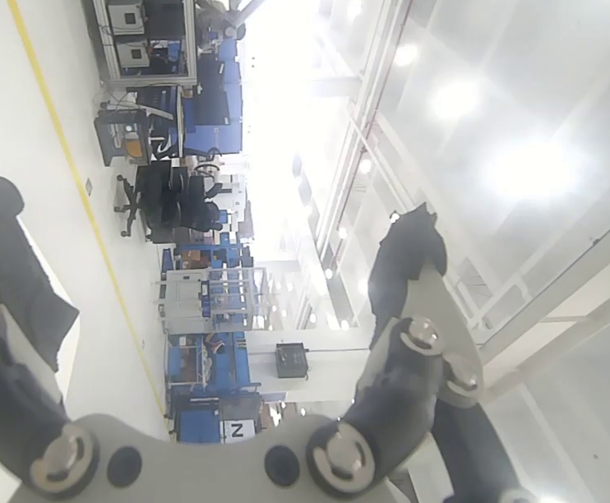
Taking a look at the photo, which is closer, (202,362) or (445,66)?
(445,66)

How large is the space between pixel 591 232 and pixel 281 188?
4.046 m

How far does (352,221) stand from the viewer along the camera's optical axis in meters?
7.310

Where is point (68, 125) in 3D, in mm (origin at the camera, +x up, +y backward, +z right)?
(904, -2236, -1695)

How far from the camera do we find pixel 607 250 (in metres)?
4.051

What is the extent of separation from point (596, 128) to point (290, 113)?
381.8 centimetres

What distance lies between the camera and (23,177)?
66.97 inches

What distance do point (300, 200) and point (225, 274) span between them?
200.8 cm

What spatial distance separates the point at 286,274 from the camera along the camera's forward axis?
7.263 metres

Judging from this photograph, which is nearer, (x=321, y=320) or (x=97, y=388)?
(x=97, y=388)

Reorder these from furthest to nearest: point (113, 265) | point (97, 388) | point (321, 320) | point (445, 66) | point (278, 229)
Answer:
point (321, 320)
point (278, 229)
point (445, 66)
point (113, 265)
point (97, 388)

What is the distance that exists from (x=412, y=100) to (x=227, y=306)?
423.5 cm

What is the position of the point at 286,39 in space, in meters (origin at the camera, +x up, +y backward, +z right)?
(3.696, -6.095, -0.328)

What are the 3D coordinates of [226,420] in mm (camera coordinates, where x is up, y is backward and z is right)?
(-2676, -6133, -1334)

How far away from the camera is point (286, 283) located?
734.1 centimetres

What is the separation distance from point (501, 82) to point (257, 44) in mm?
3465

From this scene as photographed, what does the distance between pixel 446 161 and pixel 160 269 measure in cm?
443.3

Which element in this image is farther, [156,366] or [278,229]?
[278,229]

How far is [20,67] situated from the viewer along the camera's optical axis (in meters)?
1.610

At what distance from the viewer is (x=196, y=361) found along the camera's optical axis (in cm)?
607.7

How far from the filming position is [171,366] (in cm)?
581.9

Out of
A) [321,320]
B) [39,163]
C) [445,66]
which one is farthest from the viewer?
[321,320]

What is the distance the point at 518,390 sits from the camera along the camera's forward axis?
5809 mm
